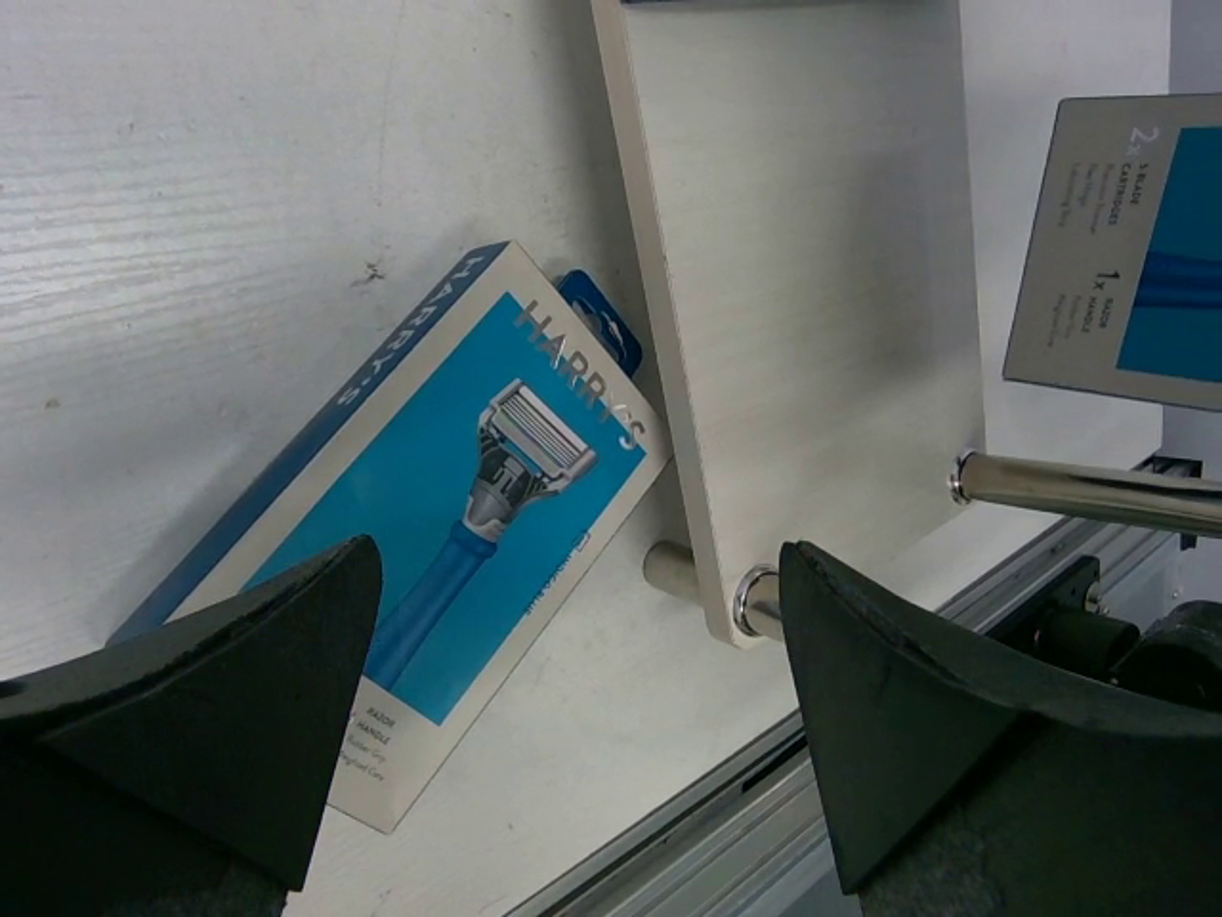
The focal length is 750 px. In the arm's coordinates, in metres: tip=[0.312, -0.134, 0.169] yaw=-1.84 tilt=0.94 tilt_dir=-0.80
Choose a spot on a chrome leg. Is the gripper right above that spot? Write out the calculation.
Chrome leg: pixel (1087, 488)
Going straight down, the gripper lands at: (384, 482)
Error right in the picture: about 0.293 m
Error up in the picture: about -0.014 m
Picture right, in the arm's axes = (cos(yaw), sin(yaw)) = (cos(-1.84), sin(-1.84)) = (-0.266, -0.964)
Picture up, in the arm's axes = (-sin(yaw), cos(yaw)) = (0.964, -0.266)
Move = error right * picture right + error up * picture up = 0.293 * (-0.266, -0.964) + (-0.014) * (0.964, -0.266) = (-0.091, -0.279) m
Goal = tip + move = (0.312, -0.134) + (-0.091, -0.279) = (0.221, -0.413) m
Distance to move = sqrt((-0.091)^2 + (-0.279)^2) = 0.293 m
Lined up (within 0.02 m)? 0.293 >= 0.02, so no
